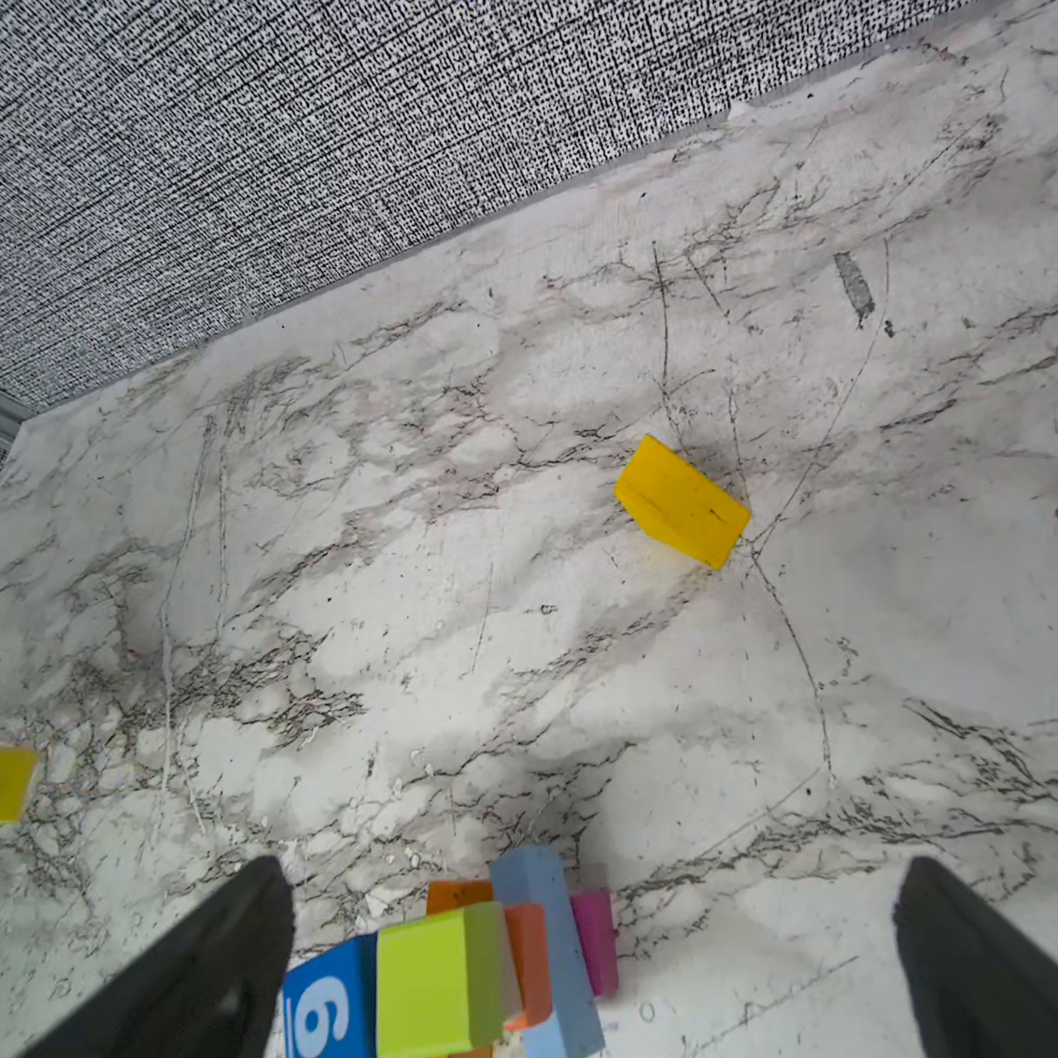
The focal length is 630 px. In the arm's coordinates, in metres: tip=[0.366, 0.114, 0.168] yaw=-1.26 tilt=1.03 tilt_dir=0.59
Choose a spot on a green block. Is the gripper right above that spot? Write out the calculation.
Green block: pixel (444, 959)
Where the gripper would land: (772, 901)
Gap right in the image ~ -0.071 m
Gap up in the image ~ -0.013 m
Image right, in the arm's axes = (cos(yaw), sin(yaw)) = (cos(-1.26), sin(-1.26)) = (0.306, -0.952)
Image up, in the arm's axes = (-sin(yaw), cos(yaw)) = (0.952, 0.306)
Move = gap right * image right + gap up * image up = -0.071 * (0.306, -0.952) + (-0.013) * (0.952, 0.306) = (-0.034, 0.064) m
New position = tip + move = (0.366, 0.114) + (-0.034, 0.064) = (0.332, 0.178) m
Length of the move = sqrt((-0.034)**2 + 0.064**2) = 0.072 m
Lined up (within 0.02 m)? 0.072 >= 0.02, so no
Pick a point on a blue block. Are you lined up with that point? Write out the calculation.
Blue block: pixel (562, 1040)
Where the gripper would land: (772, 901)
Gap right in the image ~ -0.059 m
Gap up in the image ~ -0.034 m
Image right, in the arm's axes = (cos(yaw), sin(yaw)) = (cos(-1.26), sin(-1.26)) = (0.306, -0.952)
Image up, in the arm's axes = (-sin(yaw), cos(yaw)) = (0.952, 0.306)
Move = gap right * image right + gap up * image up = -0.059 * (0.306, -0.952) + (-0.034) * (0.952, 0.306) = (-0.050, 0.046) m
New position = tip + move = (0.366, 0.114) + (-0.050, 0.046) = (0.316, 0.160) m
Length of the move = sqrt((-0.050)**2 + 0.046**2) = 0.068 m
Lined up (within 0.02 m)? 0.068 >= 0.02, so no
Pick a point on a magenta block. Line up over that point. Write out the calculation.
Magenta block: pixel (594, 920)
Where the gripper would land: (772, 901)
Gap right in the image ~ -0.062 m
Gap up in the image ~ -0.005 m
Image right, in the arm's axes = (cos(yaw), sin(yaw)) = (cos(-1.26), sin(-1.26)) = (0.306, -0.952)
Image up, in the arm's axes = (-sin(yaw), cos(yaw)) = (0.952, 0.306)
Move = gap right * image right + gap up * image up = -0.062 * (0.306, -0.952) + (-0.005) * (0.952, 0.306) = (-0.024, 0.057) m
New position = tip + move = (0.366, 0.114) + (-0.024, 0.057) = (0.342, 0.171) m
Length of the move = sqrt((-0.024)**2 + 0.057**2) = 0.062 m
Lined up already (within 0.02 m)? 0.062 >= 0.02, so no
